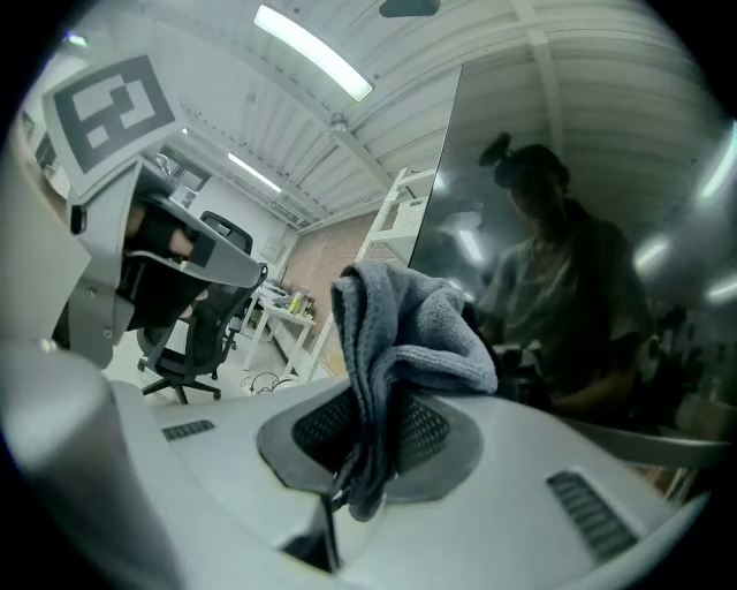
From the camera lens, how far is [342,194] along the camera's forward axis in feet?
9.772

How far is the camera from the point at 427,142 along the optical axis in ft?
4.895

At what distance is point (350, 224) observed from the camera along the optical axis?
2911 mm

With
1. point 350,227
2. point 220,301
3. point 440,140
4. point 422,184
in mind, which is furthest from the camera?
point 350,227

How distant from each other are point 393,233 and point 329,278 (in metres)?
1.910

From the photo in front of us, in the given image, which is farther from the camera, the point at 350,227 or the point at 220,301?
the point at 350,227

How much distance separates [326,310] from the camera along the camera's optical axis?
224.4 cm

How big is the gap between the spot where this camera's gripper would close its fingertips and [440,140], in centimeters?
217.8

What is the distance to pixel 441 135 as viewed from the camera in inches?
53.11

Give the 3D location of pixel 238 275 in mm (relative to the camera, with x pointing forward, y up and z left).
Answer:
(131, 12, 119)

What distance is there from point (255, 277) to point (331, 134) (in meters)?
2.385

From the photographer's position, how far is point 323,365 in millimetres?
815

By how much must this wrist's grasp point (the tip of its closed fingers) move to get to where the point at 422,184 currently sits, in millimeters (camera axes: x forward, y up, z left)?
(852, 698, -305)

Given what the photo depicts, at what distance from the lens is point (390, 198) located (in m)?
0.966

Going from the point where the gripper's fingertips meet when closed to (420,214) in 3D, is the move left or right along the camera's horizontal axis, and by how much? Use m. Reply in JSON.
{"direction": "right", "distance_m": 0.236}

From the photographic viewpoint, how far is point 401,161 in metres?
1.892

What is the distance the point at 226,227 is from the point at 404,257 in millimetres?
938

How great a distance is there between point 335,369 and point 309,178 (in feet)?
11.097

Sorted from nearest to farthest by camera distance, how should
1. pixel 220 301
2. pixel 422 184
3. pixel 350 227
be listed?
1. pixel 220 301
2. pixel 422 184
3. pixel 350 227

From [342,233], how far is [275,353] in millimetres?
2316

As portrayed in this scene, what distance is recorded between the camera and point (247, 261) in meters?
0.134

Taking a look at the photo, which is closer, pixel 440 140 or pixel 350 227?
pixel 440 140

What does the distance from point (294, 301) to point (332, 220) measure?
2.192 m

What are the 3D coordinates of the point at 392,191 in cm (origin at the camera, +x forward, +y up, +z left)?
(99.2, 60.5, -11.4)

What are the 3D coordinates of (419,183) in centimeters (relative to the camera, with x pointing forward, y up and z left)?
(96.0, 65.3, -28.4)

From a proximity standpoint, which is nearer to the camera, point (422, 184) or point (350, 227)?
point (422, 184)
